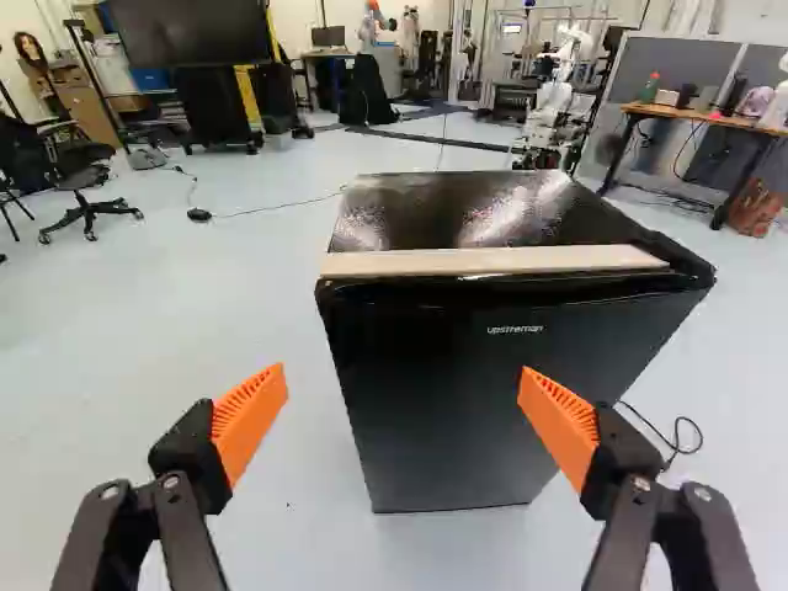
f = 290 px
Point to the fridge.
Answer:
x=450, y=382
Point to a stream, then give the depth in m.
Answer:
no stream visible
